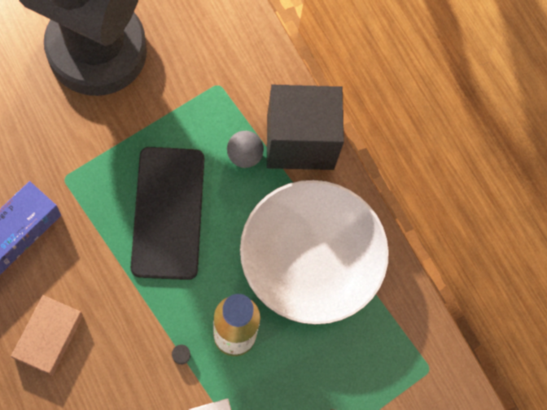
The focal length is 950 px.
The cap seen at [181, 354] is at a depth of 40 in.
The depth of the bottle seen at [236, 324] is 36 in.
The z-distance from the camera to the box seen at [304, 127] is 41 in.
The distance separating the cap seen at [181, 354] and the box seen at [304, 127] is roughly 11 in.
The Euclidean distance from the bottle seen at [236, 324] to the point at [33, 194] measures 12 in.
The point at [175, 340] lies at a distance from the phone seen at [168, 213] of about 6 in.
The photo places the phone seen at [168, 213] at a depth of 43 in.
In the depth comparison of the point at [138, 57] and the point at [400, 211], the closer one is the point at [138, 57].
